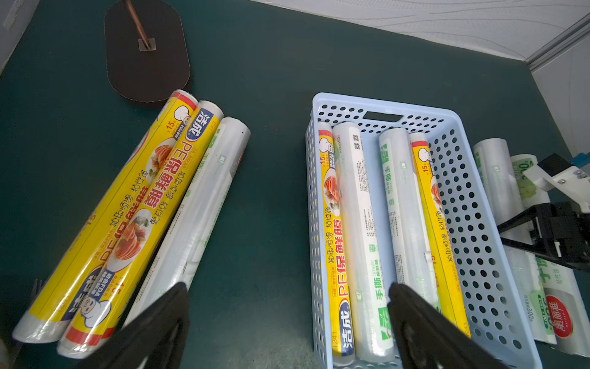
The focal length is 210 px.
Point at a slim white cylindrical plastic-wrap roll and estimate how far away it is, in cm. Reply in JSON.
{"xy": [371, 324], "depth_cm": 24.6}
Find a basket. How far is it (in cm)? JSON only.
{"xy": [498, 326], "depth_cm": 27.2}
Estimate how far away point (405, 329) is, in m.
0.087
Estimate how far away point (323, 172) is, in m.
0.308
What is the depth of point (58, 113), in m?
0.303
